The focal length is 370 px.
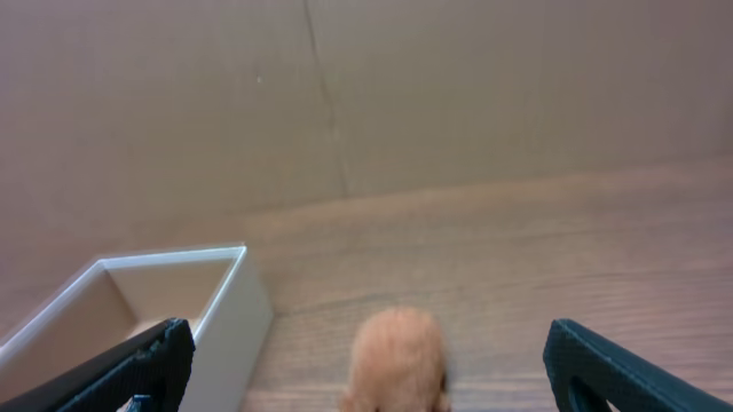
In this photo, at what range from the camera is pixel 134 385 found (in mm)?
74

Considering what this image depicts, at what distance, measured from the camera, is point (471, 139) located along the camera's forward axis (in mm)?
606

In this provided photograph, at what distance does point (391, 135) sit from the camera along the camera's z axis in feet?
2.010

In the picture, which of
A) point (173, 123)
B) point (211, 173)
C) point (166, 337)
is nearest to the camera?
point (166, 337)

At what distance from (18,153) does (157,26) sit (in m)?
0.385

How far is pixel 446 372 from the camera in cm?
34.3

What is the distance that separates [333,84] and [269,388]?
0.428m

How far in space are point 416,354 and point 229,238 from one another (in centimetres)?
44.2

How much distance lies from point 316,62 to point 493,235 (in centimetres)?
36.2

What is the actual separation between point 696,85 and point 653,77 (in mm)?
66

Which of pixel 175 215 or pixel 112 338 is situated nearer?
pixel 112 338

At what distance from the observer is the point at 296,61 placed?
563mm

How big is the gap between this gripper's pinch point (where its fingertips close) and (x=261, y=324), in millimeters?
340

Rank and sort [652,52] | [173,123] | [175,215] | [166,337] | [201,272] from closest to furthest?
[166,337] < [201,272] < [652,52] < [173,123] < [175,215]

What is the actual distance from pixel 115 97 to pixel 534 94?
0.673m

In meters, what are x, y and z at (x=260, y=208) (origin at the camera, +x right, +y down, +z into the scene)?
(-0.193, 0.008, 0.699)

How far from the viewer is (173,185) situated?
2.252 ft

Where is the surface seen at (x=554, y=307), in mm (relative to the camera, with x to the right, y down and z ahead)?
(201, 108, 386)

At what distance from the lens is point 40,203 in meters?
0.725

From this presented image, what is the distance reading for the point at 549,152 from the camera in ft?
1.999

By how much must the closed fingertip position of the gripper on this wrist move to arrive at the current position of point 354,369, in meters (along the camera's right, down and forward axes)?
(-0.006, 0.088, 0.182)

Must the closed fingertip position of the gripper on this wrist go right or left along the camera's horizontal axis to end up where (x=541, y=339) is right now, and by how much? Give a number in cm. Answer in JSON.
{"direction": "right", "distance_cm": 17.2}

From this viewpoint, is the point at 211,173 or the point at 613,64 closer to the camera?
the point at 613,64

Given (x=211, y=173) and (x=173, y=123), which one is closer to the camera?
(x=173, y=123)

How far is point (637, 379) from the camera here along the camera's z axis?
64 millimetres

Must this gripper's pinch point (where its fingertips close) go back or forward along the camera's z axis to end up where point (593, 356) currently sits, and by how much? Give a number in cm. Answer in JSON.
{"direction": "back", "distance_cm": 2.0}

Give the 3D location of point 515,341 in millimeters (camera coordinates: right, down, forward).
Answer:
(148, 133, 359)
